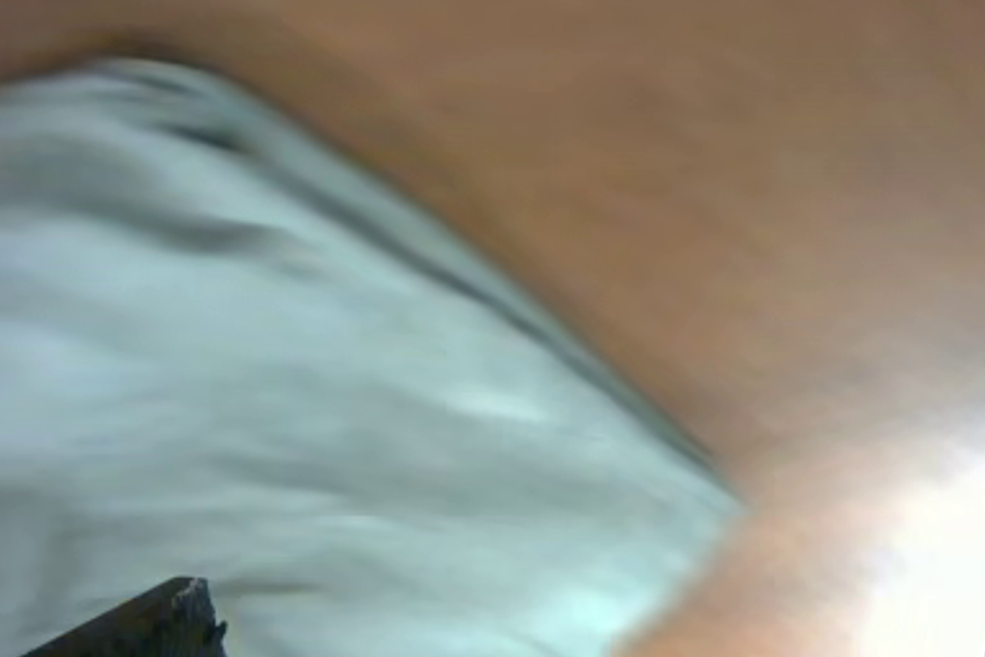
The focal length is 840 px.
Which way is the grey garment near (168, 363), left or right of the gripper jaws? left
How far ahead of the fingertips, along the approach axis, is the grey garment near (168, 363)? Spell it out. twenty-three centimetres
